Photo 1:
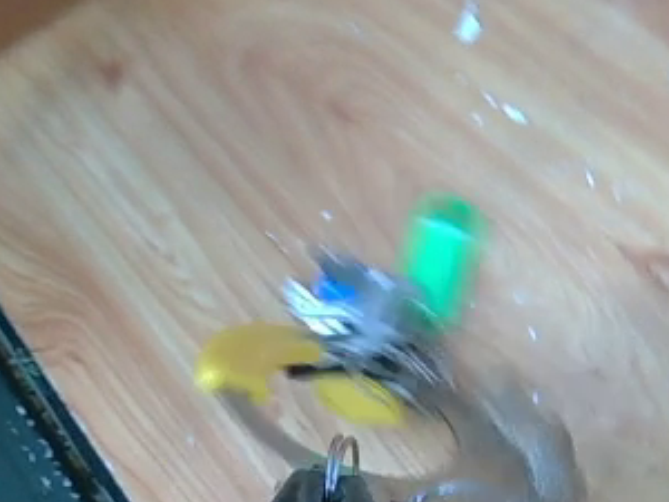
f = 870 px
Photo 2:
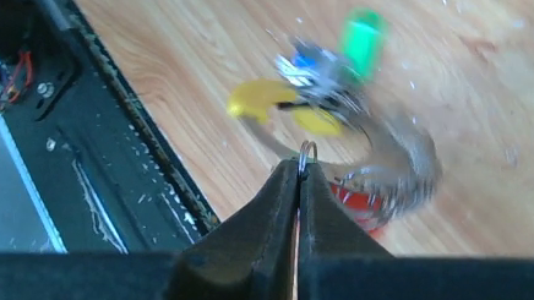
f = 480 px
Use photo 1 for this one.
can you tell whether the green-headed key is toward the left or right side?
right
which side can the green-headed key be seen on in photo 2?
right
